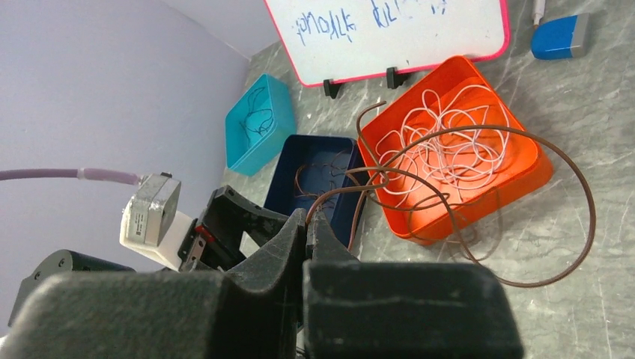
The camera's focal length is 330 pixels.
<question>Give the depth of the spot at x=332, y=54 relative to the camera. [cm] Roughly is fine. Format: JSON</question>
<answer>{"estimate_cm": 57}</answer>
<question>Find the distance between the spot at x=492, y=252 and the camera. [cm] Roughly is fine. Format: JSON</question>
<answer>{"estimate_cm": 37}</answer>
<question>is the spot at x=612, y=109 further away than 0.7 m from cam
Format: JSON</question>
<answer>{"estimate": false}</answer>
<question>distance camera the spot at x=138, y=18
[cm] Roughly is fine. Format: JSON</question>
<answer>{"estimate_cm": 79}</answer>
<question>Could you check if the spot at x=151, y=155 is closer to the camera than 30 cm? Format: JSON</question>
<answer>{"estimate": false}</answer>
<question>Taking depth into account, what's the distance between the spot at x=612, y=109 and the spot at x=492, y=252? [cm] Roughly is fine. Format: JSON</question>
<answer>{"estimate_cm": 19}</answer>
